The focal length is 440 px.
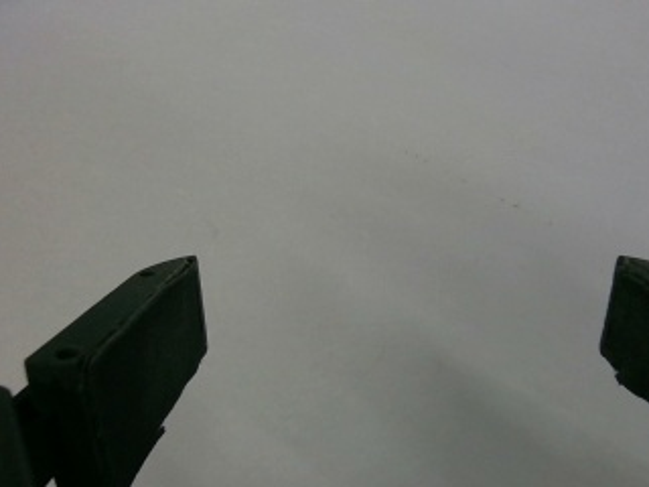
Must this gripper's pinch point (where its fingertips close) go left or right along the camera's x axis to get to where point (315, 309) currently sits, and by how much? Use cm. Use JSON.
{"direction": "left", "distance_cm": 2.1}

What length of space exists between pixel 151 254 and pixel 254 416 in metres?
0.074

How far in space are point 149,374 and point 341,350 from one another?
7.6 centimetres

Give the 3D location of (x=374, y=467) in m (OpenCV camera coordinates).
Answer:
(0.014, 0.063, 0.122)

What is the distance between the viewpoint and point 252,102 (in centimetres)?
21.5

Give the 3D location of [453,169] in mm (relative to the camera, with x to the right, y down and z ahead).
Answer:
(55, -31, 183)

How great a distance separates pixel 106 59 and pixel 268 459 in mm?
219

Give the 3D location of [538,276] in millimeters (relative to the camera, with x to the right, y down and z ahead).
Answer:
(77, 12, 152)

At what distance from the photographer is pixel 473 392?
0.131 meters

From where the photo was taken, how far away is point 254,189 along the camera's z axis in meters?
0.184

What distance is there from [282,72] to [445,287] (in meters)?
0.142

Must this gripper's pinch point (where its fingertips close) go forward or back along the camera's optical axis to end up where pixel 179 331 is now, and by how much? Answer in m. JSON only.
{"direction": "back", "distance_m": 0.024}

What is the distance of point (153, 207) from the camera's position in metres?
0.181

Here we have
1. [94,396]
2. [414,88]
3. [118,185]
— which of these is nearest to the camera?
[94,396]

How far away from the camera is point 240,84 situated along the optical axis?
224 millimetres

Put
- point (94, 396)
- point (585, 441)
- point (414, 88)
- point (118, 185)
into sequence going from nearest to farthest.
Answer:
point (94, 396) < point (585, 441) < point (118, 185) < point (414, 88)

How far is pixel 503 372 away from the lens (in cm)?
13.4

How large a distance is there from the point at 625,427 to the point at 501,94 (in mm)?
154

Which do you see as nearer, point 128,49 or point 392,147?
point 392,147

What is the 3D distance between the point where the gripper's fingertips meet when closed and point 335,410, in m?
0.051

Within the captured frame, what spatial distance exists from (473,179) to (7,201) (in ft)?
0.623

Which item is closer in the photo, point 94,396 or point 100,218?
point 94,396

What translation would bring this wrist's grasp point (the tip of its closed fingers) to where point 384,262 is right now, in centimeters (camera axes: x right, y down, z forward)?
(0.4, 0.1, 4.9)

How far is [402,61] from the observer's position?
227 millimetres

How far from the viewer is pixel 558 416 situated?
0.411 feet

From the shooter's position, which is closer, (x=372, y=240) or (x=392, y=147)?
(x=372, y=240)

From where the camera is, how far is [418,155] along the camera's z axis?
189mm
